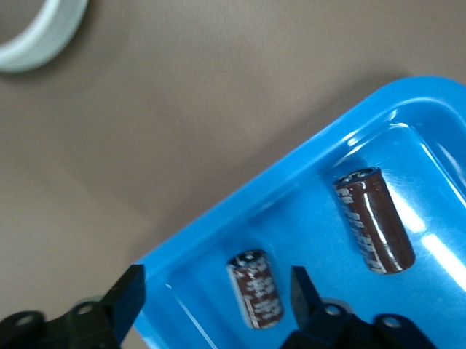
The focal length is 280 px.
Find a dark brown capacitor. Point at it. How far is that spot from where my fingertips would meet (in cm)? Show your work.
Where the fingertips would meet: pixel (217, 284), depth ≈ 16.4 cm
Dark brown capacitor: pixel (386, 247), depth ≈ 16.7 cm
Ahead = object depth − fingertip depth = 16.7 − 16.4 = 0.3 cm
Right of the fingertips ≈ 10.0 cm
Down from the fingertips ≈ -2.0 cm
Straight-line distance = √(ahead² + right² + down²) = √(0.3² + 10.0² + (-2.0)²) = 10.2 cm
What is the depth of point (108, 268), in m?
0.245
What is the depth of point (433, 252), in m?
0.189
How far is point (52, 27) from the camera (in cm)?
19.8
